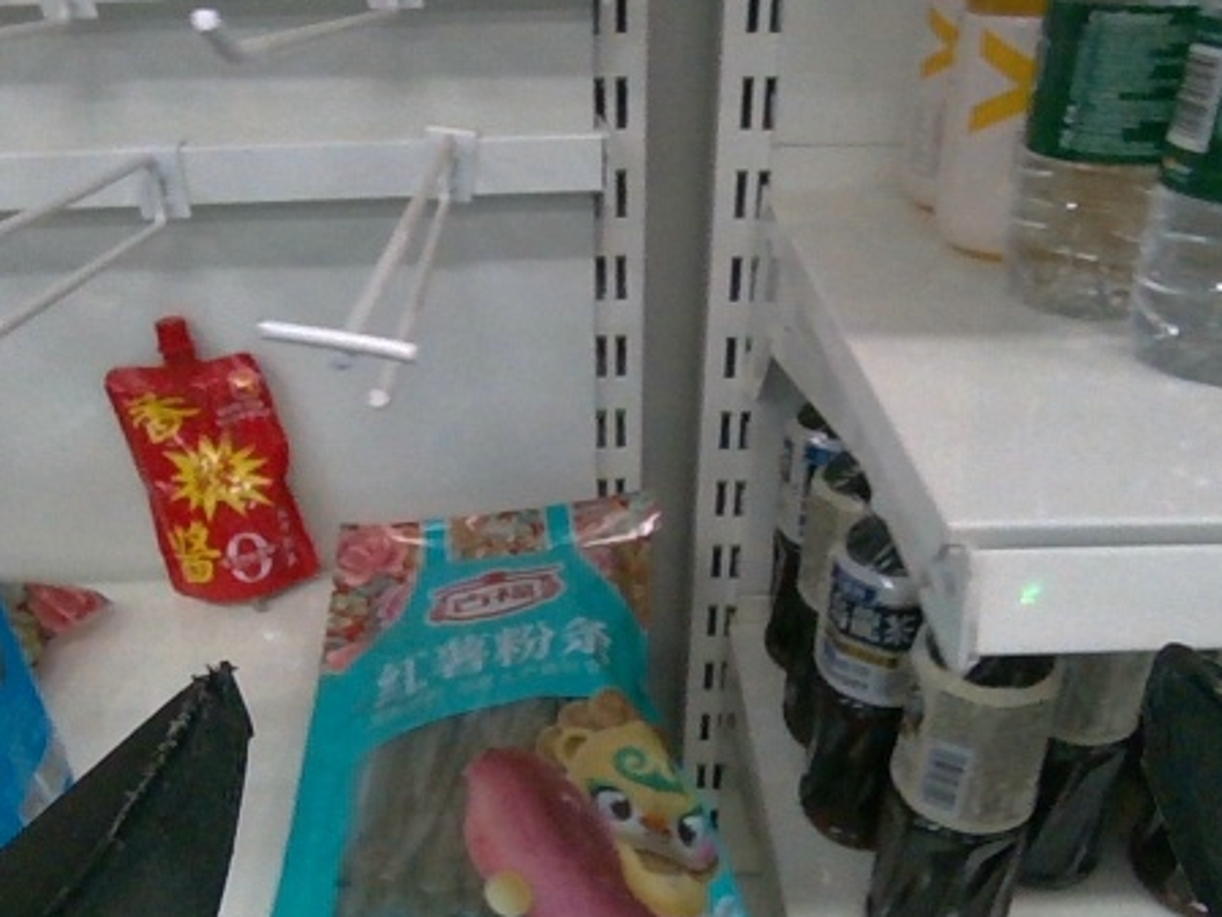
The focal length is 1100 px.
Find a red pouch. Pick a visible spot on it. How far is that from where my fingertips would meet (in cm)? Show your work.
Where the fingertips would meet: pixel (685, 721), depth: about 10.0 cm
Red pouch: pixel (205, 477), depth: about 64.3 cm
Forward = object depth - fingertip depth = 64.3 - 10.0 = 54.3 cm
Right of the fingertips: about -23.5 cm
Down from the fingertips: about -2.1 cm
Total distance = sqrt(forward^2 + right^2 + down^2) = sqrt(54.3^2 + (-23.5)^2 + (-2.1)^2) = 59.2 cm
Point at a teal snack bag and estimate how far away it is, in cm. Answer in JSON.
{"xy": [513, 855], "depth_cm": 44.1}
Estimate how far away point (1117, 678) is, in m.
0.479
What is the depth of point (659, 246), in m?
0.638
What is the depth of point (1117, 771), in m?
0.510
